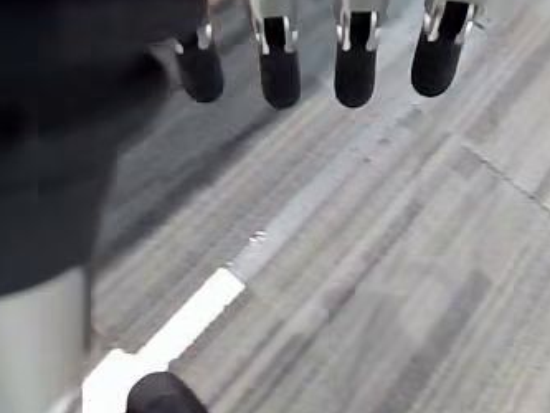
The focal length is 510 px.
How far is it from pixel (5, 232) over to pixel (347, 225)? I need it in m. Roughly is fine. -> 0.59
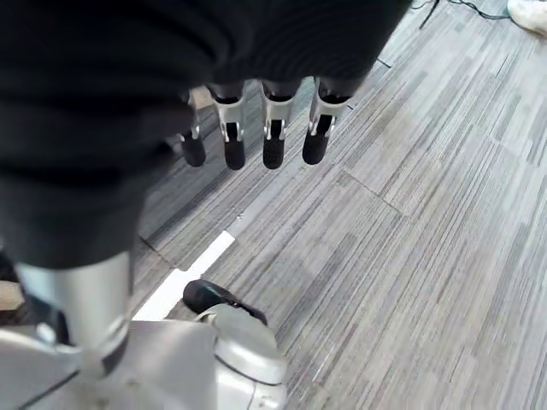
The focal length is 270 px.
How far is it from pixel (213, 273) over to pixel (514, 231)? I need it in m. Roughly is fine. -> 0.82
